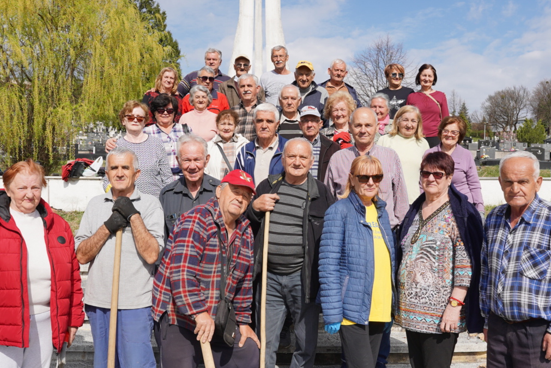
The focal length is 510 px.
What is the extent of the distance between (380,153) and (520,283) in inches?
68.5

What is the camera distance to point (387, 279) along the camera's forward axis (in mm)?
3572

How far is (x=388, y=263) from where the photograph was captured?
360 cm

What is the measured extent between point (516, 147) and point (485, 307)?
38997 millimetres

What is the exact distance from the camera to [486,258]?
337 cm

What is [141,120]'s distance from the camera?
5098 millimetres

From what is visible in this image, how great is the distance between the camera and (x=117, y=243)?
3508 millimetres

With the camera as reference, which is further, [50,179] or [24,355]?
[50,179]

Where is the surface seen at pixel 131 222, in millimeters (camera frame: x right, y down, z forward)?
(-993, 270, 3532)

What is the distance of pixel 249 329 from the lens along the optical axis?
3795mm

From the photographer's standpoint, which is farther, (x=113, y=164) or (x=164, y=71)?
(x=164, y=71)

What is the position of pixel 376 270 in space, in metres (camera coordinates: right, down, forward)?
(0.71, 0.61, 3.57)

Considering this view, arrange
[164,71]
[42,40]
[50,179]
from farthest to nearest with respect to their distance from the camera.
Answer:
[42,40]
[50,179]
[164,71]

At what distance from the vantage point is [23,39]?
15531 mm

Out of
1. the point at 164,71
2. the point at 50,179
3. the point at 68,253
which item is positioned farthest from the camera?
the point at 50,179

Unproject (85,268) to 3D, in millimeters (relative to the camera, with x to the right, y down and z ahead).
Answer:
(-2606, 1162, 6981)

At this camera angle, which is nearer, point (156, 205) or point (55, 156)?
point (156, 205)

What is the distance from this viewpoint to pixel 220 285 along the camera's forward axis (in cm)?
356

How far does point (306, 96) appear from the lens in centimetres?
700

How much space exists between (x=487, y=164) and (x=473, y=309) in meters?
24.7

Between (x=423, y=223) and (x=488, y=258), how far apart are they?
0.48 meters

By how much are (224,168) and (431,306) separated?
256cm

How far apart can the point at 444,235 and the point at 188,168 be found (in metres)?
2.03
